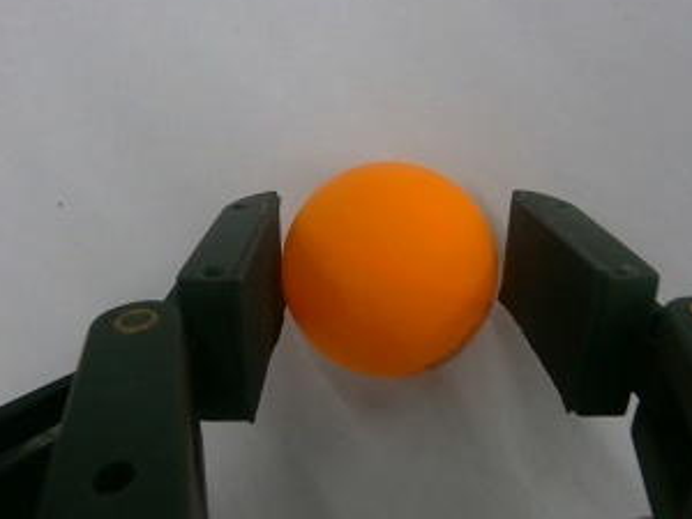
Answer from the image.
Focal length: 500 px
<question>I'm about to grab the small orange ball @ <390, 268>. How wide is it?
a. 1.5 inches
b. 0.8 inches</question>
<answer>a</answer>
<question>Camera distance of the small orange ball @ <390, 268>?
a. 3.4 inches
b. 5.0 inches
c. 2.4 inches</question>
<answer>a</answer>
